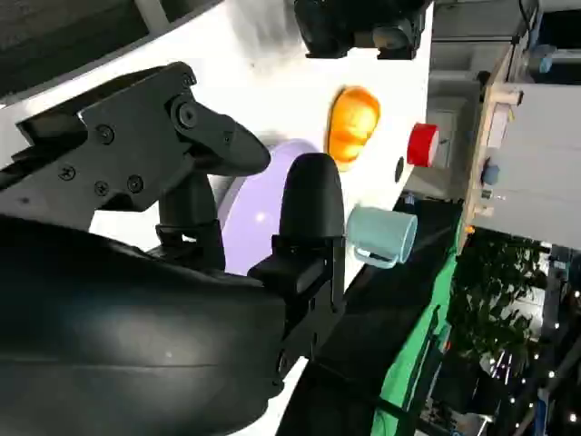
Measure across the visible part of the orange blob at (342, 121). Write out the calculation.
True size ≈ 6.1 cm
Edges: (328, 112), (369, 140)
Apparent size = √((369 − 328)² + (140 − 112)²) = 50 px
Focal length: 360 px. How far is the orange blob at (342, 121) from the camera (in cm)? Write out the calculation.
Distance = focal length × true size ÷ apparent size = 360 × 6.1 ÷ 50 = 43.9 cm
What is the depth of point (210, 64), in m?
0.247
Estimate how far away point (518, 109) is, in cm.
200.3
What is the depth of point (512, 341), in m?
3.455
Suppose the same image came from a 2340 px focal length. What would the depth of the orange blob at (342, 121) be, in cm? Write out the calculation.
Distance = focal length × true size ÷ apparent size = 2340 × 6.1 ÷ 50 = 285.5 cm
